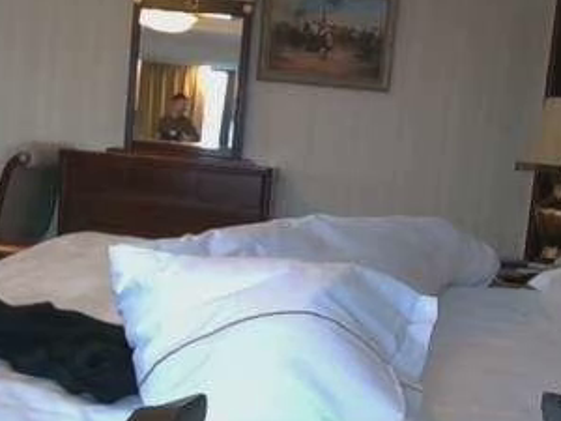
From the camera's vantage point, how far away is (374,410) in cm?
73.3

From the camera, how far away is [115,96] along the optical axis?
14.023ft

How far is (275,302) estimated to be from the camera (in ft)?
2.937

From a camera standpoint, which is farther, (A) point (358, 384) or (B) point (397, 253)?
(B) point (397, 253)

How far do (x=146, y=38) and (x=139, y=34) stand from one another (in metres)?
0.047

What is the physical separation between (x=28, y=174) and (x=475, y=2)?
2.561m

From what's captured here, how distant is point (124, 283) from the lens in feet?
3.638

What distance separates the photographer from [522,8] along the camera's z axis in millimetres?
4093

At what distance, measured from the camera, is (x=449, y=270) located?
6.934 feet

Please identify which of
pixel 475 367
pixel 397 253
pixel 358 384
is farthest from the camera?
pixel 397 253

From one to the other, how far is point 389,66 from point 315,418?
11.892 ft

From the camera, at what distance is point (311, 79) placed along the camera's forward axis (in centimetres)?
420.0

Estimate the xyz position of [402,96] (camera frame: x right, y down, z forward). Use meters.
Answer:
(0.698, -0.647, 4.175)

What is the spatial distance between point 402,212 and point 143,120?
1566 mm

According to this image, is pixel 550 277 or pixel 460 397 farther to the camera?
pixel 550 277

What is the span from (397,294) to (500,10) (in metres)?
3.445

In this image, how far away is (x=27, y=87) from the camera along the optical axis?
169.32 inches

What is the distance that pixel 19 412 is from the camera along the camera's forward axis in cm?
94.2

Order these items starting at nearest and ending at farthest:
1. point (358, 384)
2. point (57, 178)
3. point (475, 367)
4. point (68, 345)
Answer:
point (358, 384) < point (68, 345) < point (475, 367) < point (57, 178)

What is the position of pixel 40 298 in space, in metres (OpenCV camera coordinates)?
(-0.504, 0.186, 1.589)

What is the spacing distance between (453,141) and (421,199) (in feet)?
1.234

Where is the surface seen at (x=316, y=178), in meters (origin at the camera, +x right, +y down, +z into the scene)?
(0.213, -0.182, 4.242)
